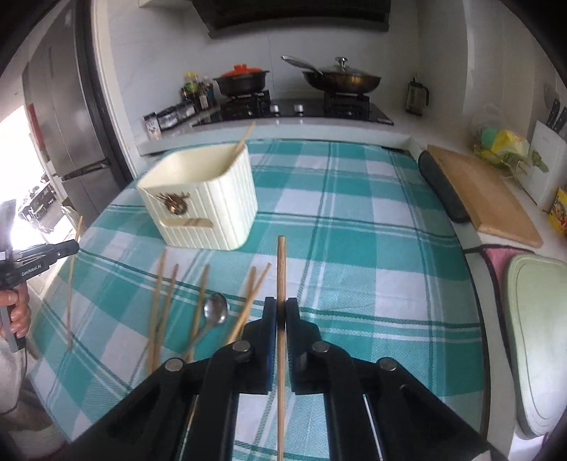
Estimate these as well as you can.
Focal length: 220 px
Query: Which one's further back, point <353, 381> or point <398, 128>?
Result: Point <398, 128>.
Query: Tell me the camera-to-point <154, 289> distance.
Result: ~29.4 centimetres.
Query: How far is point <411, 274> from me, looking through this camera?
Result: ~27.0 centimetres.
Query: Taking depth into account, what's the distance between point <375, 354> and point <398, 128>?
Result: ~67.0 centimetres.
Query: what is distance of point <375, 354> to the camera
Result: ~20.5 centimetres.
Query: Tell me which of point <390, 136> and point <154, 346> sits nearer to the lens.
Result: Point <154, 346>.
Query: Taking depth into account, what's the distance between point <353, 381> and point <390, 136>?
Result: ~67.3 centimetres.
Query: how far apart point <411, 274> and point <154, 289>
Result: ~38.4 centimetres.
